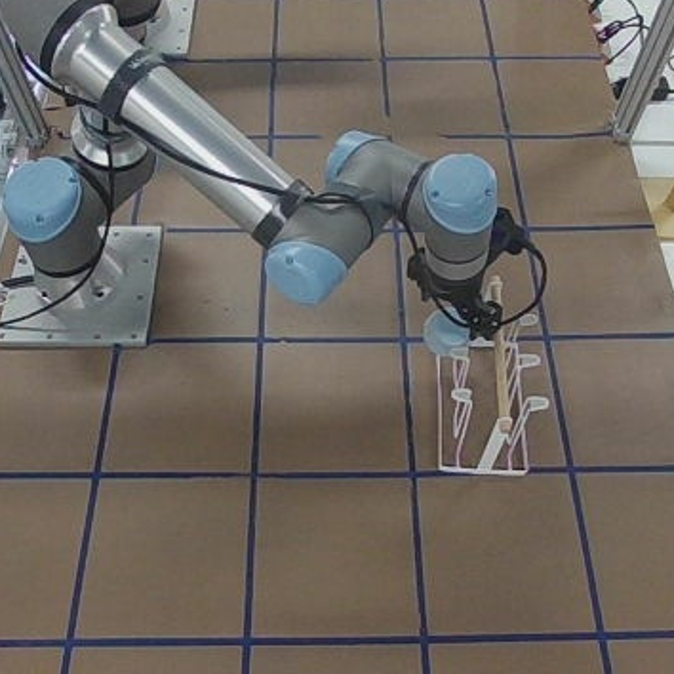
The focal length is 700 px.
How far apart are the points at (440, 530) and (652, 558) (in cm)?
29.8
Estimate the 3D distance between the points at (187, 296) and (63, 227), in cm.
25.0
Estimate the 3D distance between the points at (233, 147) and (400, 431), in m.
0.546
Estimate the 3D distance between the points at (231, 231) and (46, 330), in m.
0.370
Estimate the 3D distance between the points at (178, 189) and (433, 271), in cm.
68.3
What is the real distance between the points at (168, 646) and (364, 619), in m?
0.266
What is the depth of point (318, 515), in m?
1.033
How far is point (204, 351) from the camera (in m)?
1.173
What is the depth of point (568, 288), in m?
1.227
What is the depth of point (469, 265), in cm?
81.9
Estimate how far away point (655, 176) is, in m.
1.449
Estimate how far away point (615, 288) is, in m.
1.226
